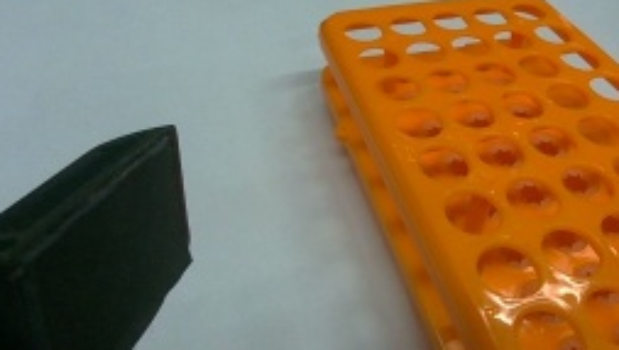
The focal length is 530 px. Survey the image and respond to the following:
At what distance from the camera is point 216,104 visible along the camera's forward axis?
0.925ft

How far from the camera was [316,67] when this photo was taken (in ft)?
0.99

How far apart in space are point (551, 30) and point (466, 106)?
9.3 centimetres

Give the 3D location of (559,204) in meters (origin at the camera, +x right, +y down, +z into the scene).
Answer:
(0.082, 0.010, 0.167)

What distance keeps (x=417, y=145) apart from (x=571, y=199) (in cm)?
5.5

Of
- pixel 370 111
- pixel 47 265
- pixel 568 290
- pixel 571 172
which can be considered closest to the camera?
pixel 47 265

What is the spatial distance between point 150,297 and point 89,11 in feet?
1.02

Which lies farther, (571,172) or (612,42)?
(612,42)

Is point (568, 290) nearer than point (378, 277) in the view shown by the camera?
Yes

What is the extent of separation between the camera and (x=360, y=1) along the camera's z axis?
0.36m

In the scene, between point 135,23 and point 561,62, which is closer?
point 561,62

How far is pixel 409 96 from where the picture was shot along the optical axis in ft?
0.71

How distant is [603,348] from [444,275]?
0.05m

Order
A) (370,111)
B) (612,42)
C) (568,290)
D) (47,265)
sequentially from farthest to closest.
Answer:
(612,42) → (370,111) → (568,290) → (47,265)

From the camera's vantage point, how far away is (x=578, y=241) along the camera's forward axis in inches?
6.29

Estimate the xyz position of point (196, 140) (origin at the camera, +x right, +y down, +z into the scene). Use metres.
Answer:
(-0.052, -0.017, 0.263)

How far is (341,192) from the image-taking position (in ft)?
0.78

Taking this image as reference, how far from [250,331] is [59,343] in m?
0.13

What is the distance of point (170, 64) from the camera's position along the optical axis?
1.005 ft

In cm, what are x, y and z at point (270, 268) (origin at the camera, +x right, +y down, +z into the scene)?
(-1.4, 3.5, 21.3)

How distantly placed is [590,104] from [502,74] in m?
0.04

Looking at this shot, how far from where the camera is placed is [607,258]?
0.496 feet

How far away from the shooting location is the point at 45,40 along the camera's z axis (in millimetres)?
323
